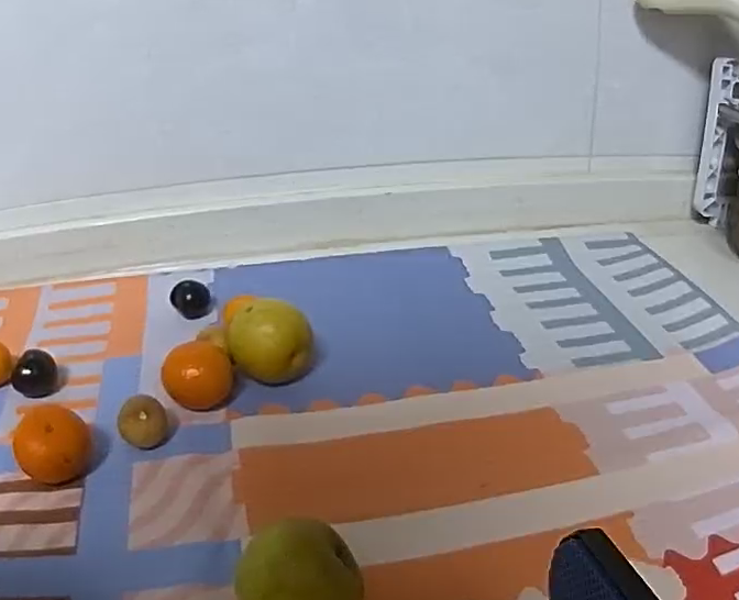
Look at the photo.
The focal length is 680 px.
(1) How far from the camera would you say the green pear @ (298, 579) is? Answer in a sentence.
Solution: From the viewpoint of this photo, the green pear @ (298, 579) is 22.7cm away.
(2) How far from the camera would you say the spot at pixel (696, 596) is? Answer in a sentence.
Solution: From the viewpoint of this photo, the spot at pixel (696, 596) is 25.8cm away.
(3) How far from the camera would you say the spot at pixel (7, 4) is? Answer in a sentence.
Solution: From the viewpoint of this photo, the spot at pixel (7, 4) is 41.5cm away.
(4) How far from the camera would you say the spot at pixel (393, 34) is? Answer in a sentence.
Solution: From the viewpoint of this photo, the spot at pixel (393, 34) is 50.2cm away.
